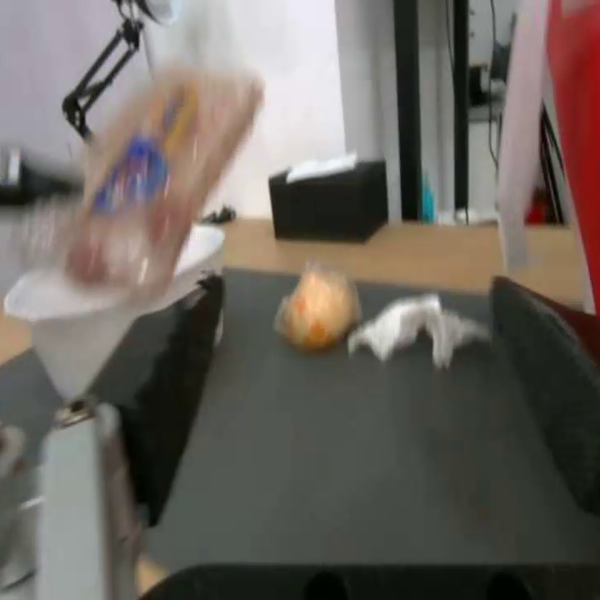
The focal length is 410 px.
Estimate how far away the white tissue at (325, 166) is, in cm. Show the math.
Actual size ≈ 13.4 cm
Endpoints: (287, 174), (356, 160)
Size in pixels = √((356 − 287)² + (174 − 160)²) = 70 px
Depth = focal length × actual size ÷ size in pixels = 410 × 13.4 ÷ 70 = 78.5 cm
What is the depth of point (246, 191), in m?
0.989
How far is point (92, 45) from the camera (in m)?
1.037
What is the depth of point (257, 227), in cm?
91.8
